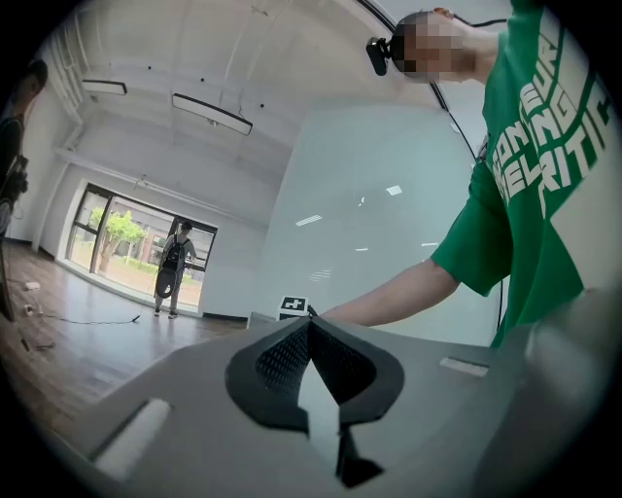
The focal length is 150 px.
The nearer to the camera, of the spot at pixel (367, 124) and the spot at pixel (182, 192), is the spot at pixel (367, 124).
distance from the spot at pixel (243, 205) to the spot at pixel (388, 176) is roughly 2.77 m
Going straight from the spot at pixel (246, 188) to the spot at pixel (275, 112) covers 1.59 m.
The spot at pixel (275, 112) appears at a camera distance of 1.88 m.
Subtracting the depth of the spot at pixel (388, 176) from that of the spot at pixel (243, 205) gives 2.02 m.
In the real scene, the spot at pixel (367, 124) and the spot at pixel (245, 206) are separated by 2.64 m, point to point.
